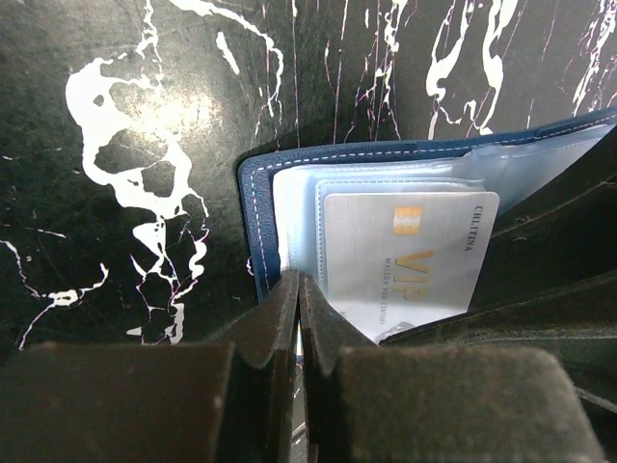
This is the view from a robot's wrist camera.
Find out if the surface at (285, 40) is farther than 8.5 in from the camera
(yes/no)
No.

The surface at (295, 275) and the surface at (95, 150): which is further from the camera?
The surface at (295, 275).

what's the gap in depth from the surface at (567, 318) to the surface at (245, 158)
0.9 in.

